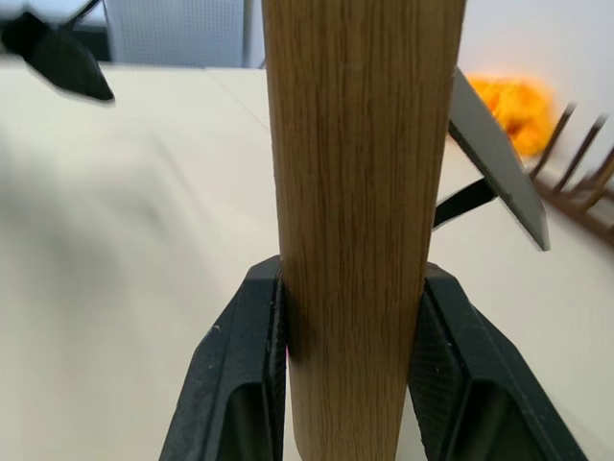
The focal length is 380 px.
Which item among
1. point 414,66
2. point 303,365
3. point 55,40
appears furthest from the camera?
point 55,40

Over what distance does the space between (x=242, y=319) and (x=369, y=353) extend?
0.028 metres

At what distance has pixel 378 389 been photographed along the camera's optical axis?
8.4cm

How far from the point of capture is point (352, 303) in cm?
7.2

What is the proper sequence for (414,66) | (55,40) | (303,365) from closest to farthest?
(414,66) → (303,365) → (55,40)

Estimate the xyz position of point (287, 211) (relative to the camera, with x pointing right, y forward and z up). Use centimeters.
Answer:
(-0.3, 7.1, 0.3)

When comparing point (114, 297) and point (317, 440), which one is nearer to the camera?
point (317, 440)

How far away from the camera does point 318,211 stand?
0.067m

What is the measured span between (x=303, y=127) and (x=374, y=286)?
0.032 meters

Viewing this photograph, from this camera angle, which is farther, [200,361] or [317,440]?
[317,440]

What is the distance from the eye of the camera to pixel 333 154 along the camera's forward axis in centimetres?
6.3

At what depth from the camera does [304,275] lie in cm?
7.3

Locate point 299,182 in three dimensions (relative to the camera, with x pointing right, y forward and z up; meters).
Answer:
(0.000, 0.067, 0.008)

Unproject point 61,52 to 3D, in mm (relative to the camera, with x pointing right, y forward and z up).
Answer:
(-129, 201, 95)

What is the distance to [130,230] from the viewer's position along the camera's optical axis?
29.1cm

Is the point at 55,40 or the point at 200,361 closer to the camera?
the point at 200,361

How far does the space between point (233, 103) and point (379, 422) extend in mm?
526

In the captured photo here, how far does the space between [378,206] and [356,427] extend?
58 mm

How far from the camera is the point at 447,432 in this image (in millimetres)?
65

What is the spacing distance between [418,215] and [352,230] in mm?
12

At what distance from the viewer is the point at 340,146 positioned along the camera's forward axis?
0.063 m

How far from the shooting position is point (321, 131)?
62 mm
